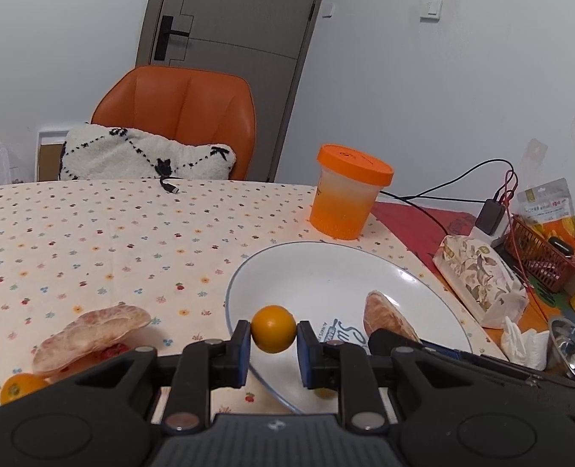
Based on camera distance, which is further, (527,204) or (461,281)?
(527,204)

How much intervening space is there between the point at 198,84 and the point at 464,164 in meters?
0.81

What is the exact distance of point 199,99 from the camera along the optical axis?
31.49 inches

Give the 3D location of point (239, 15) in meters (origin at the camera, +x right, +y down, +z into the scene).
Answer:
(-0.228, -1.098, 1.297)

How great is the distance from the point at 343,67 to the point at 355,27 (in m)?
0.21

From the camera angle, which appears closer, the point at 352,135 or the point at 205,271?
the point at 205,271

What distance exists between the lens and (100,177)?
0.66m

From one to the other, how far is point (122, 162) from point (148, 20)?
98.2 cm

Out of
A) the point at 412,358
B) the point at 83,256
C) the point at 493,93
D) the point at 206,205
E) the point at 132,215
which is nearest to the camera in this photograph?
the point at 412,358

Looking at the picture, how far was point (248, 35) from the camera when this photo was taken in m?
1.38

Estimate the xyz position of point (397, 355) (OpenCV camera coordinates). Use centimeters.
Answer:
(3.6, 3.9, 9.4)

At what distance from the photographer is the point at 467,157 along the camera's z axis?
817 millimetres

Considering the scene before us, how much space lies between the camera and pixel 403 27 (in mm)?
958

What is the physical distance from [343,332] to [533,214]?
0.64 m

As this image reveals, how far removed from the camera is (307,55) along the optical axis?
1541mm

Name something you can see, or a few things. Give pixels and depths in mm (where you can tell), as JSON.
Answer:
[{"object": "flower-print tablecloth", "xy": [66, 242], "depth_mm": 263}, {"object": "small round orange", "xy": [273, 329], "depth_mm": 142}, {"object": "white plate", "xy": [321, 276], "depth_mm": 295}, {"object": "red fruit", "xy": [110, 350]}, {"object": "orange-lidded jar", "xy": [347, 201], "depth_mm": 389}, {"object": "peeled pomelo segment", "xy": [91, 331], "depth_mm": 166}]

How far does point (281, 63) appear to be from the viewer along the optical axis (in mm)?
1537

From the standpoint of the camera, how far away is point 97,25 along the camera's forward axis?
103.5cm
